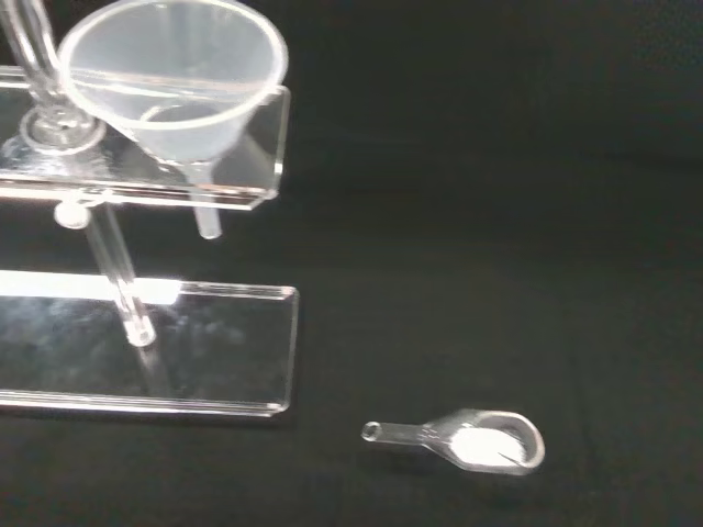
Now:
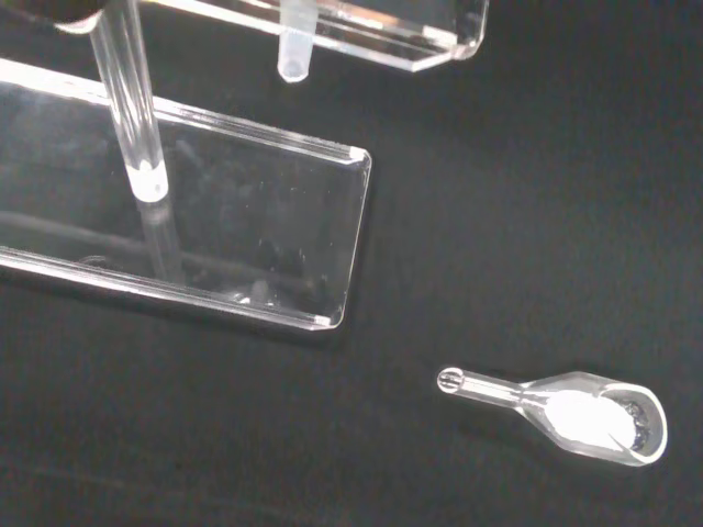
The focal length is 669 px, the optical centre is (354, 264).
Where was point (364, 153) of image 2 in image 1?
[292, 289]
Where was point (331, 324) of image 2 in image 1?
[281, 407]
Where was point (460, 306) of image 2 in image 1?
[377, 381]
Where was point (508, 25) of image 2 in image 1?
[388, 188]
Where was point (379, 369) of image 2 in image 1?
[321, 435]
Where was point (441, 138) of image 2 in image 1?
[349, 270]
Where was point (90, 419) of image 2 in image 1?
[111, 503]
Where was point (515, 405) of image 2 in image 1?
[422, 442]
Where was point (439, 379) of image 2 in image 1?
[364, 432]
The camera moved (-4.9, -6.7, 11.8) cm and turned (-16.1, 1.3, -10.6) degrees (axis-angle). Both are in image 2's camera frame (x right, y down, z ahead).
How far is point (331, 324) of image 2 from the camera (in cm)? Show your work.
In image 1: (281, 407)
Lens distortion: small
Corrected for the turn = (281, 407) rotated by (16.1, -1.3, 10.6) degrees = (259, 201)
Disparity in y = 201 − 324 = -123 px
Pixels from centre = 201 − 264 = -63 px
Depth = (focal length × move down − pixels from centre × move ahead) ÷ disparity = (669 × (-6.7) − (-63) × 11.8) ÷ (-123) = (-4482.3 − (-743.4)) ÷ (-123) = -3738.9 ÷ (-123) = 30.4 cm
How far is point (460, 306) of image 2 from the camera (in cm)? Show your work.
In image 1: (377, 381)
Lens distortion: small
Corrected for the turn = (377, 381) rotated by (16.1, -1.3, 10.6) degrees = (357, 193)
Disparity in y = 193 − 306 = -113 px
Pixels from centre = 193 − 264 = -71 px
Depth = (focal length × move down − pixels from centre × move ahead) ÷ disparity = (669 × (-6.7) − (-71) × 11.8) ÷ (-113) = (-4482.3 − (-837.8)) ÷ (-113) = -3644.5 ÷ (-113) = 32.3 cm
